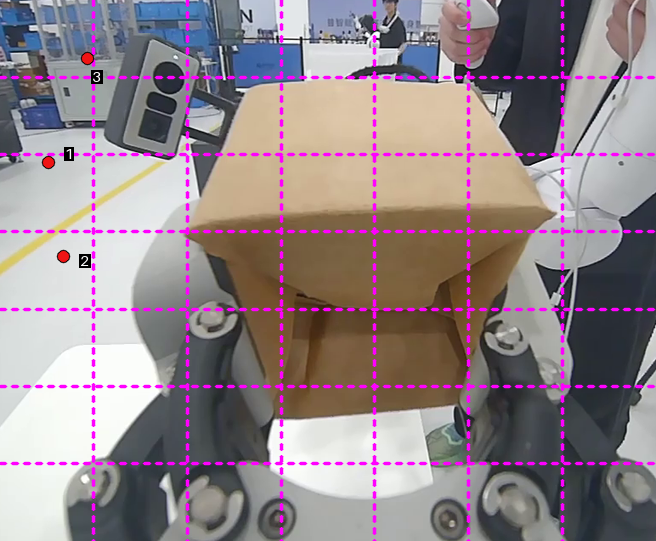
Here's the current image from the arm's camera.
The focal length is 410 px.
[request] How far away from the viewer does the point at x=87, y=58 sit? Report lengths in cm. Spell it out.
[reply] Four hundred seventy-three centimetres.
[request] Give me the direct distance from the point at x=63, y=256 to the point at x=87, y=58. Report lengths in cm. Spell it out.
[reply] Three hundred sixty-five centimetres.
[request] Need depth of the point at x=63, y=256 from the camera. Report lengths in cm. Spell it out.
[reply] Two hundred thirty-five centimetres.
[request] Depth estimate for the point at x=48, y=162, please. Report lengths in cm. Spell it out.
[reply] Three hundred ninety centimetres.
